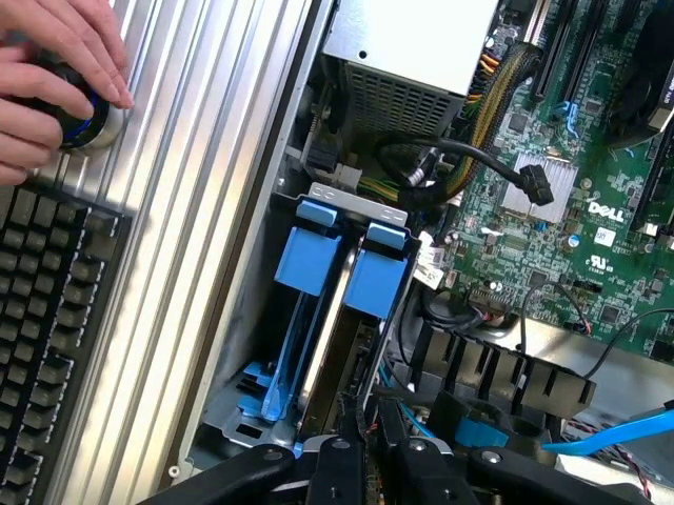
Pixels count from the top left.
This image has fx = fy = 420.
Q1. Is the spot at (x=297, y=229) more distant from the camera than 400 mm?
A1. no

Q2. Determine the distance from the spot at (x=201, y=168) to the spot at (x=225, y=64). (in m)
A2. 0.090 m

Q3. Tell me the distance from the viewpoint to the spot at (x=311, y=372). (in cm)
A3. 19.3 cm

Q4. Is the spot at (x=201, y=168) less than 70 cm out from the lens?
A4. yes

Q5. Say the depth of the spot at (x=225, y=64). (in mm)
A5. 346 mm

